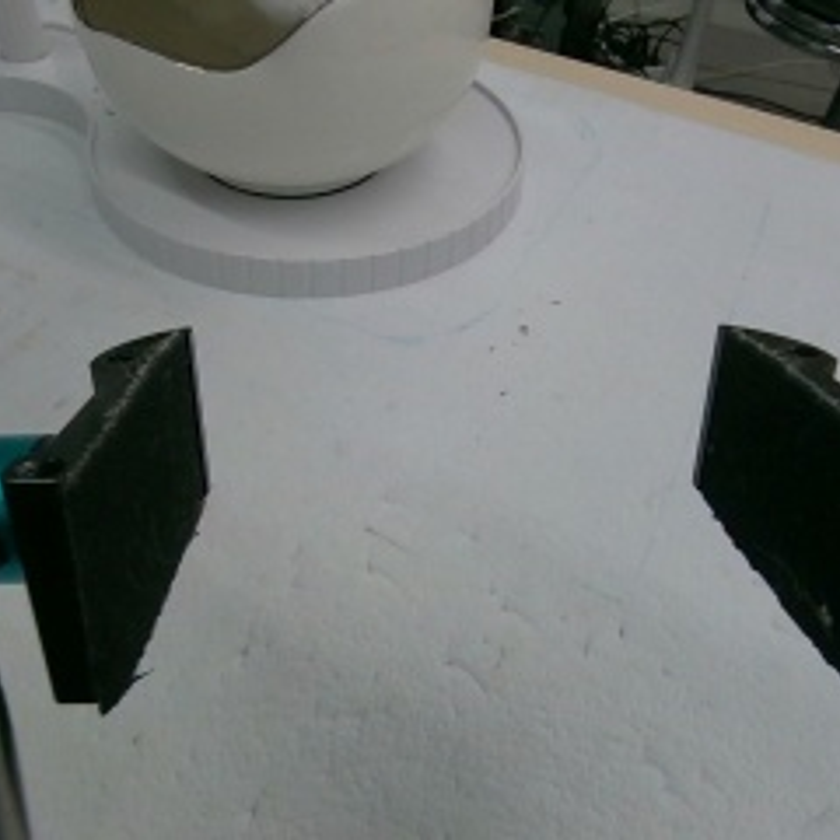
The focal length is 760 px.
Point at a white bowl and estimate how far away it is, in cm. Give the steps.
Position in the image: (295, 124)
Edges: (120, 114), (465, 86)
Span in the image = √((465 - 120)² + (114 - 86)²) = 346 px
True span ≈ 10.9 cm
Depth = focal length · true span / span in the image = 760 · 10.9 / 346 = 23.9 cm
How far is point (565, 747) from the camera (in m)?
0.160
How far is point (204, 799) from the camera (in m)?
0.150
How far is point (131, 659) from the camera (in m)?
0.087
